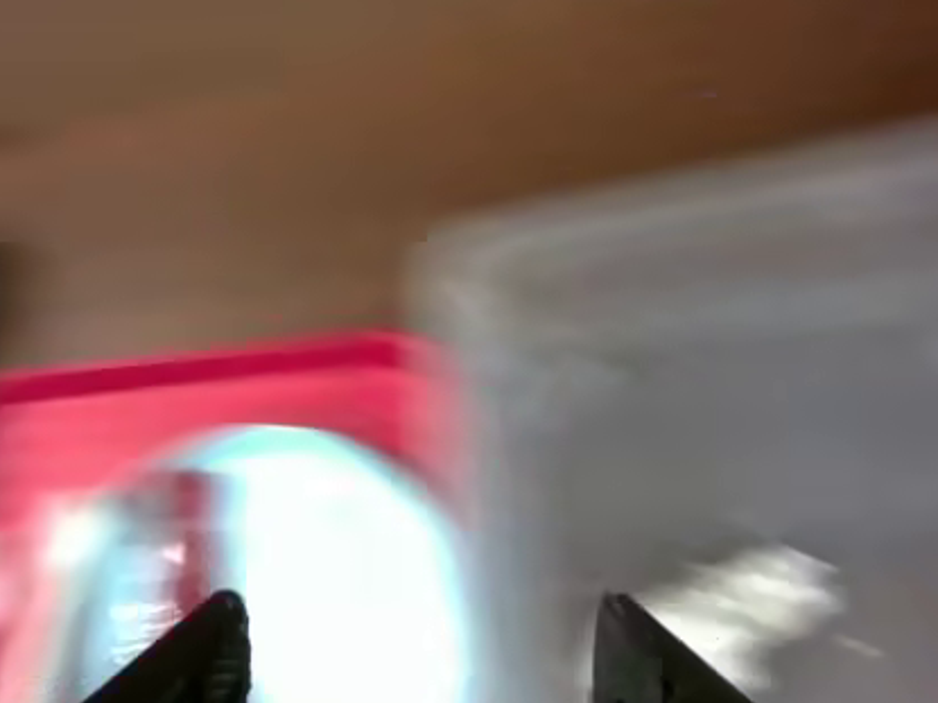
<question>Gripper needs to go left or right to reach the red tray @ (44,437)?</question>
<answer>Left.</answer>
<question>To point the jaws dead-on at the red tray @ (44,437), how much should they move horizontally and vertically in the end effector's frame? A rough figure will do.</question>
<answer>Left by 20 cm; down by 12 cm.</answer>
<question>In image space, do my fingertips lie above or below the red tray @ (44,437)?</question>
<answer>Below.</answer>
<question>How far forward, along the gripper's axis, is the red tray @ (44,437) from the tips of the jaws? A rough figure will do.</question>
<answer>Around 25 cm.</answer>
